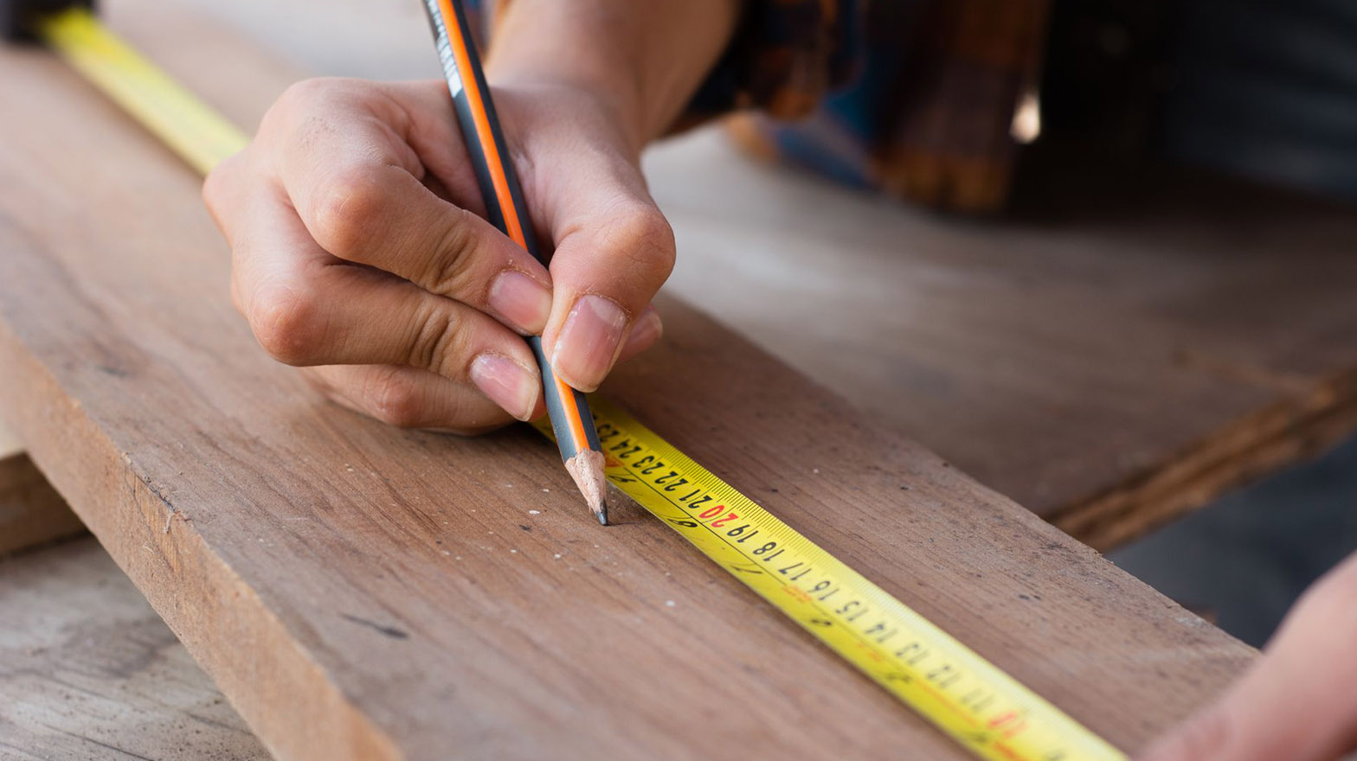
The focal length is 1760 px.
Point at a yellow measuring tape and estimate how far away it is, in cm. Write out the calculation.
Position in the image: (691, 500)
Opposite edges: (48, 19), (1115, 760)
Size in pixels = sqrt((1115 - 48)^2 + (760 - 19)^2) = 1299 px
Actual size: about 30.0 cm
Depth = focal length * actual size / size in pixels = 1760 * 30.0 / 1299 = 40.6 cm
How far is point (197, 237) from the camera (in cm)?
57.9
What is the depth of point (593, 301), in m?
0.431
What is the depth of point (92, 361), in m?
0.484
